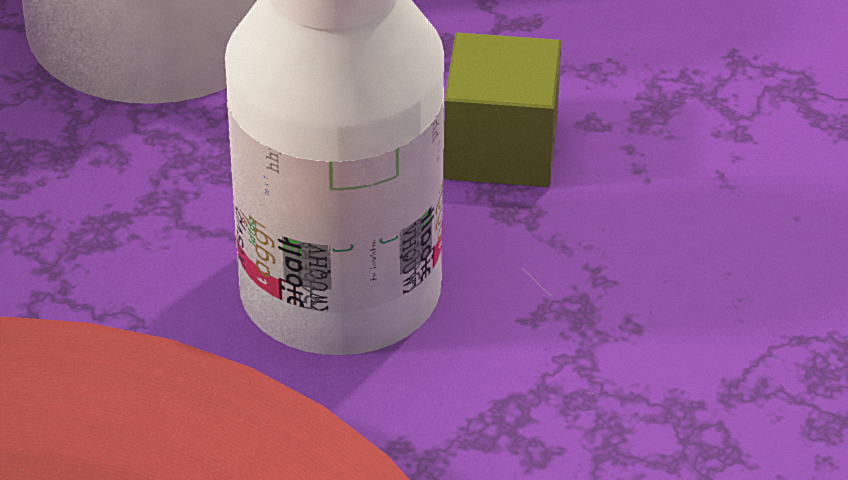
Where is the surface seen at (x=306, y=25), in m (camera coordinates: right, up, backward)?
(-0.026, 0.048, -0.576)

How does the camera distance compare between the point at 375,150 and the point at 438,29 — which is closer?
the point at 375,150

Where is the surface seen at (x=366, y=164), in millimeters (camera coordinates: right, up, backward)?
(-13, 17, -591)

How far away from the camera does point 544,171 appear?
672mm

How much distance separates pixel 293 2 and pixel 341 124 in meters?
0.03

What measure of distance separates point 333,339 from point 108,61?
115mm

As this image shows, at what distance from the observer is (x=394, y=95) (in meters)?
0.58

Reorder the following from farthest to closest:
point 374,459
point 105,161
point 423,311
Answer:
point 105,161
point 423,311
point 374,459

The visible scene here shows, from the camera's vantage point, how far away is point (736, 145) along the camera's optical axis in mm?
689

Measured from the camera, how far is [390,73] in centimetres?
58.3

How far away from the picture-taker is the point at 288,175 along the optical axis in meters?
0.59

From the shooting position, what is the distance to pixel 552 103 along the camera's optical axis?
65.8 centimetres

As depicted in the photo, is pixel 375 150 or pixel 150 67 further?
pixel 150 67

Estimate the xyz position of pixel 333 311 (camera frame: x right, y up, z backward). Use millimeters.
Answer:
(-22, -17, -622)

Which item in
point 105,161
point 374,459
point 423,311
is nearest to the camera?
point 374,459

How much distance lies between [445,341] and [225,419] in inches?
2.71

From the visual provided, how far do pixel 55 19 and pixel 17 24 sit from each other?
37 millimetres

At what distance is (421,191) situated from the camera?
60.8 cm

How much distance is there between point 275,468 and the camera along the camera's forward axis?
58.3 centimetres

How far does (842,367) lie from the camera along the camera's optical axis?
629 mm

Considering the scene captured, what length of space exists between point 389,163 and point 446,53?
12.9cm

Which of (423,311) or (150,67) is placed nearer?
(423,311)
